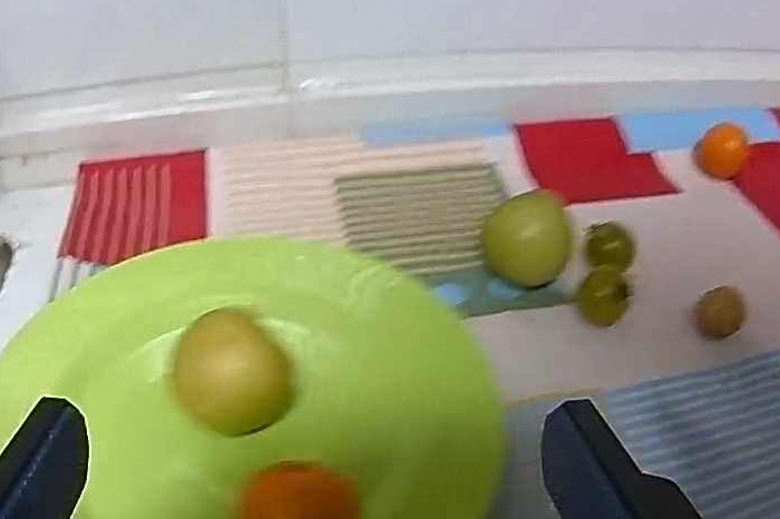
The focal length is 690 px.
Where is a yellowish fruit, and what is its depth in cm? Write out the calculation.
Pixel: (231, 369)
Opposite edges: (200, 315), (258, 430)
Span in pixels = sqrt((258 - 200)^2 + (430 - 315)^2) = 129 px
Real span ≈ 5.1 cm
Depth = focal length * real span / span in pixels = 690 * 5.1 / 129 = 27.3 cm
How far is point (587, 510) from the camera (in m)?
0.092
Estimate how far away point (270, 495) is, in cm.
21.1
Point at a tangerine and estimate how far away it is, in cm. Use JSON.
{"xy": [298, 513], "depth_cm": 20.7}
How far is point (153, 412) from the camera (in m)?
0.285
